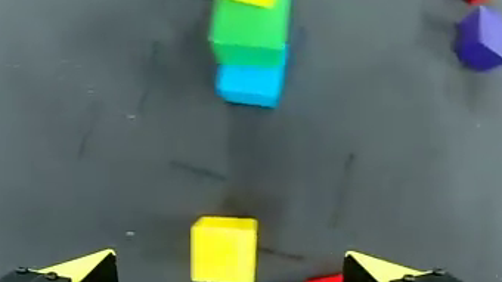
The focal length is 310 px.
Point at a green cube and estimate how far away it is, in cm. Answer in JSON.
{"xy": [248, 33], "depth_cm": 12.2}
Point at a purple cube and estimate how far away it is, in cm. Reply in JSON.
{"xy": [485, 33], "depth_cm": 13.8}
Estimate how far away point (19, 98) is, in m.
0.196
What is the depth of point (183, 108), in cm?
18.4
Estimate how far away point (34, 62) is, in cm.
19.6
